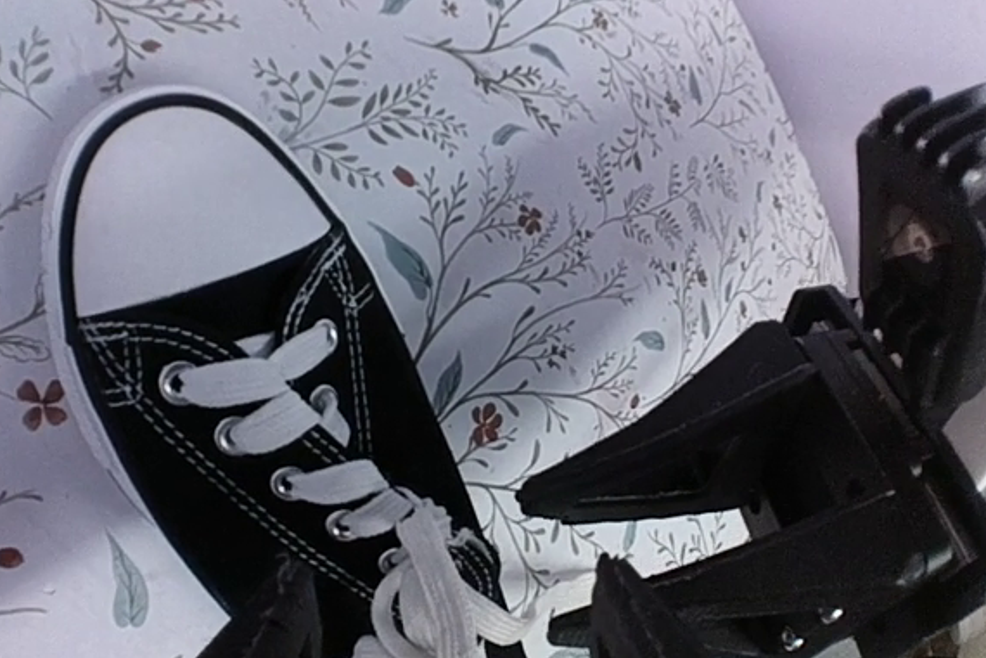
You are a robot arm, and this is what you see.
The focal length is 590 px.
am I lined up on the black canvas shoe at <237, 371> to within 3 cm
Return a boolean.
False
What's the camera depth reading for the black canvas shoe at <237, 371>? A rough figure will do. Answer in a sentence.
The picture puts the black canvas shoe at <237, 371> at a depth of 12 cm.
